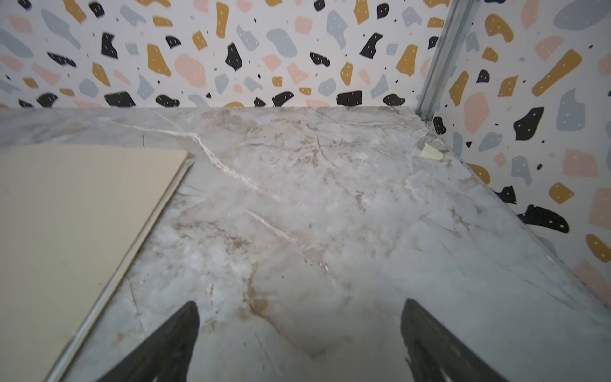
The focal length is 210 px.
What's the spacing between the jaw tips and the pale paper scrap at (430, 153)? I estimate 12.8 inches.
Report fingertip-to-folder at (75, 231) range. approx 10.1 inches
